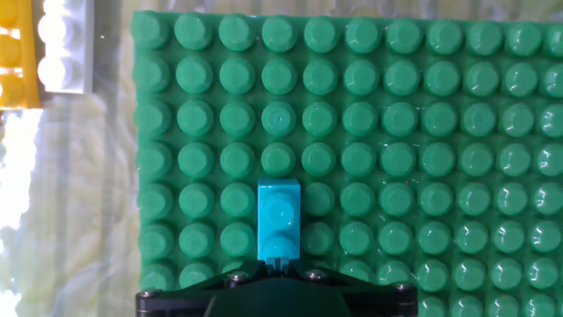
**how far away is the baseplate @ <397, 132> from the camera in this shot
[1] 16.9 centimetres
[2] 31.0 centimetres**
2

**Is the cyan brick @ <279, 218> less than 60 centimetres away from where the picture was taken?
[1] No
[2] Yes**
2

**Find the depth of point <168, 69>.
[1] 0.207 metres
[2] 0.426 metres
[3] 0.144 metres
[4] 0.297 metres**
4

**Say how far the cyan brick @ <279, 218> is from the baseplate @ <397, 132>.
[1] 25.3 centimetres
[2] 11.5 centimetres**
2

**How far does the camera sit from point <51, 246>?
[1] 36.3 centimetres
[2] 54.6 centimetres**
1

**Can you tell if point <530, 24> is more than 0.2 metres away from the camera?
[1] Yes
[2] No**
1

